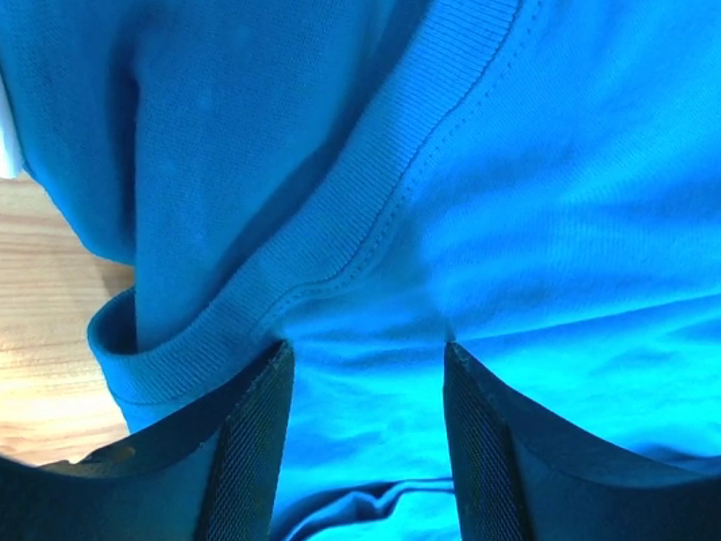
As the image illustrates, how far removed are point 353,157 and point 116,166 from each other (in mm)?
45

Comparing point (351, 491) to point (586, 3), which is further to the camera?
point (351, 491)

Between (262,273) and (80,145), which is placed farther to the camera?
(262,273)

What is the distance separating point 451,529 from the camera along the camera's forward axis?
242mm

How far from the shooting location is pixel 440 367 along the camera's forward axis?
0.504 ft

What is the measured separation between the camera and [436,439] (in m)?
0.19

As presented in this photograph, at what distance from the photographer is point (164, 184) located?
0.10 metres

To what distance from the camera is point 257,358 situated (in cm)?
13.1

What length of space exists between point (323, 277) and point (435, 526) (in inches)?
6.85

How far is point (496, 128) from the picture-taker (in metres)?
0.11

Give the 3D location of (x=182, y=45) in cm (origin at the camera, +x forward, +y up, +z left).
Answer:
(8.7, 3.7, 2.9)

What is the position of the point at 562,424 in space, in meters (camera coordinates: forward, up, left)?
(0.091, -0.027, -0.036)

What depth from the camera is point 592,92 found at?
0.359 feet

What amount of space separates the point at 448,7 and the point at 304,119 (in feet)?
0.10

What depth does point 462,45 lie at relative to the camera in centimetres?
9.5

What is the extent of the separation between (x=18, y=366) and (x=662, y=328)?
18.7 cm

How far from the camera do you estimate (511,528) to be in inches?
3.03

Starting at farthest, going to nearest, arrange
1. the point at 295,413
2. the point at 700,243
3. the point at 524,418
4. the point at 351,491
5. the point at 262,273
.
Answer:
the point at 351,491 > the point at 295,413 > the point at 700,243 > the point at 262,273 > the point at 524,418

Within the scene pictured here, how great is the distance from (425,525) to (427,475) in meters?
0.04

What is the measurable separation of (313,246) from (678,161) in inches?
3.58

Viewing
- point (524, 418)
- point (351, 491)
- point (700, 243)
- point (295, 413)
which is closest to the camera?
point (524, 418)

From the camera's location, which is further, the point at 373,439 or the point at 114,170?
the point at 373,439

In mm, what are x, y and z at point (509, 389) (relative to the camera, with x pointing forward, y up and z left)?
(111, -25, -32)
